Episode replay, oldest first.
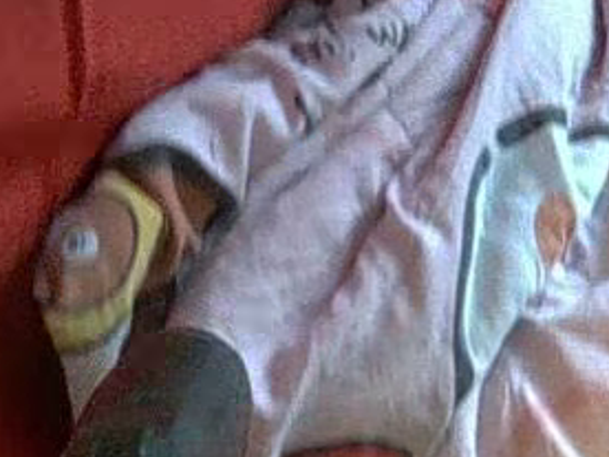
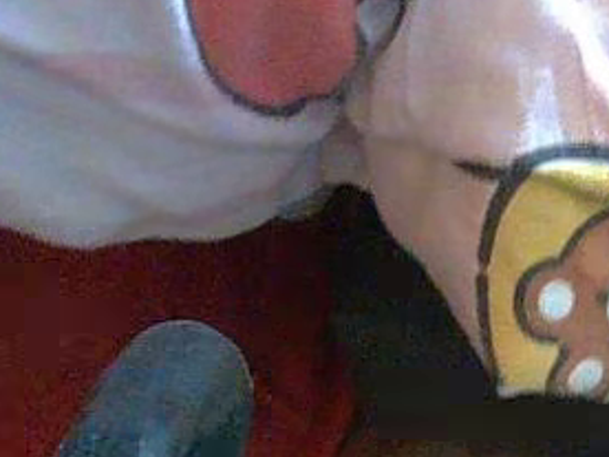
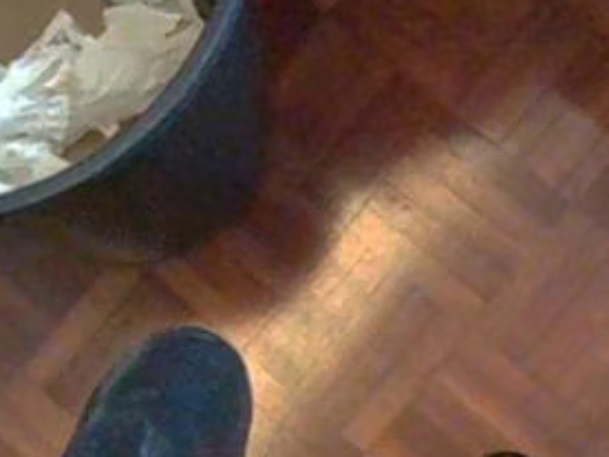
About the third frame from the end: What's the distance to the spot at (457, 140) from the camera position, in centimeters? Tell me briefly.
That's 36.4 cm.
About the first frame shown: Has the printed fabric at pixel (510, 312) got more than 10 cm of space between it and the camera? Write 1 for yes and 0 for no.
1
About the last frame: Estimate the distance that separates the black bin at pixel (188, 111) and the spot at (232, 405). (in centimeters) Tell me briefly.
I'd say 38.0 cm.
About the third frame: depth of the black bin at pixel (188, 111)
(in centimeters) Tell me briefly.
The black bin at pixel (188, 111) sits about 46.0 cm away.
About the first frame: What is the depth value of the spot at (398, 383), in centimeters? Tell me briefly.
Approximately 32.3 cm.
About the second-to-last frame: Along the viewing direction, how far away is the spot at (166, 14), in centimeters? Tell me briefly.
It's about 18.8 cm away.
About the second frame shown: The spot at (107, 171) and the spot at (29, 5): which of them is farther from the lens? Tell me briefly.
The spot at (107, 171), I'd say.
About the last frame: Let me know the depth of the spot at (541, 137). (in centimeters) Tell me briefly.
It's about 67.8 cm away.
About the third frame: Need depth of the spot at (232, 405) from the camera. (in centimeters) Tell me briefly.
The depth is 9.1 cm.
